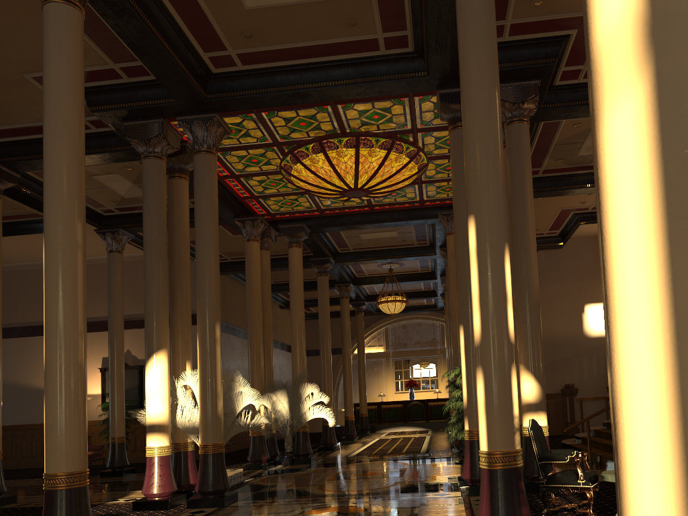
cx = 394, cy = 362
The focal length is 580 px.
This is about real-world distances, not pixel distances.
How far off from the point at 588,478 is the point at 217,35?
7149 millimetres

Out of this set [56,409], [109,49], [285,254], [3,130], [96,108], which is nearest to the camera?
[56,409]

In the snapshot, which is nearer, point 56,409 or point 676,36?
point 676,36

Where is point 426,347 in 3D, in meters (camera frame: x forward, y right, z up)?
(30.32, 1.87, 0.75)

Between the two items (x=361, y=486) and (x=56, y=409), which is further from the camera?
(x=361, y=486)

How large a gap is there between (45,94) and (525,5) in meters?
5.54

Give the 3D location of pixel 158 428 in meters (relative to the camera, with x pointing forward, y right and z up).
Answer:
(8.72, -3.45, -0.99)

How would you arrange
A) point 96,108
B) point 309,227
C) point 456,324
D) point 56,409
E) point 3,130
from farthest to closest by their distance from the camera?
point 309,227
point 456,324
point 3,130
point 96,108
point 56,409

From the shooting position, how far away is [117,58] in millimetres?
7867

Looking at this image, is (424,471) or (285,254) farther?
(285,254)

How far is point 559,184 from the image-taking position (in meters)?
13.1

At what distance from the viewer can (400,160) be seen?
11.0 m

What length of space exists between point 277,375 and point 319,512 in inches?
735

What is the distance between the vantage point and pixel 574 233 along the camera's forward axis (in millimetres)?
18386

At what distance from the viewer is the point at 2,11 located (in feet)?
22.4

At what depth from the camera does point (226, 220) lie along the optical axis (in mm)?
13889

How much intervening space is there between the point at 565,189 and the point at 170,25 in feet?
29.3

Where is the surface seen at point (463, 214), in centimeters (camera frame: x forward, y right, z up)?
(850, 104, 215)

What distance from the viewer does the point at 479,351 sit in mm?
5019

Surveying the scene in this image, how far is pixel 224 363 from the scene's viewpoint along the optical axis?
19515 millimetres

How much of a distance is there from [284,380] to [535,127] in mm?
18673

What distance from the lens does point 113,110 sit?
861cm

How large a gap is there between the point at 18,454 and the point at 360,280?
1259 cm
